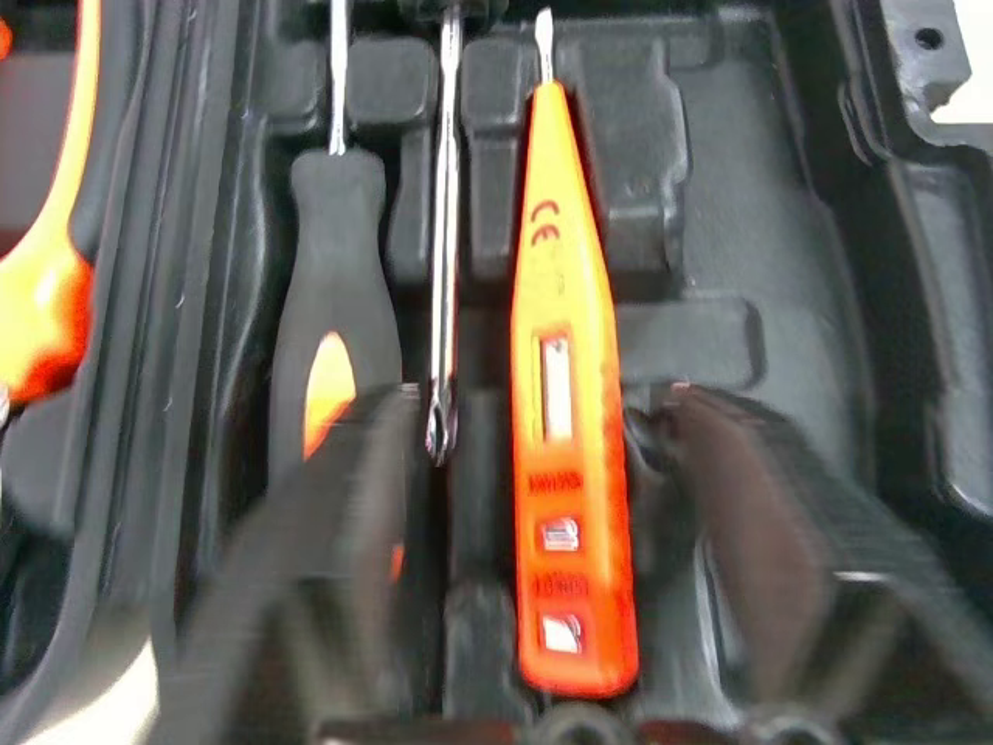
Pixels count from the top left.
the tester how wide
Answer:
0.018 m
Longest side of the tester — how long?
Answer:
0.109 m
